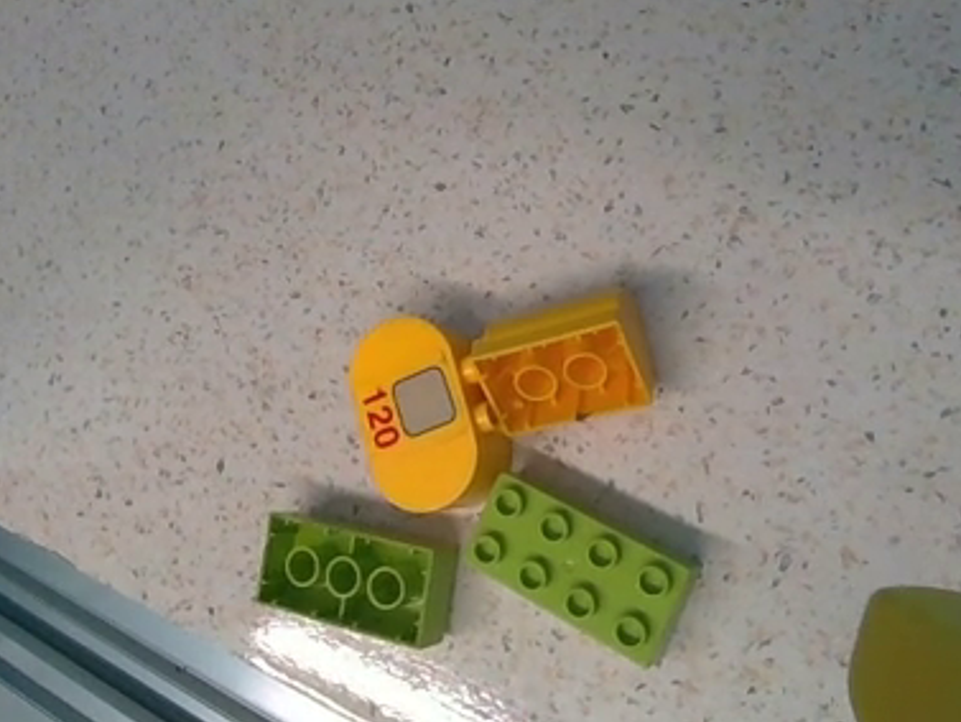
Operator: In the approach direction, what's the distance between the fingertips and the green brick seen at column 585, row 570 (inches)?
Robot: 6.2
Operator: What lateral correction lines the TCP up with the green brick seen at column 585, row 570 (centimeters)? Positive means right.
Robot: +7.0
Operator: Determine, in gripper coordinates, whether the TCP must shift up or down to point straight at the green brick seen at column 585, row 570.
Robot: down
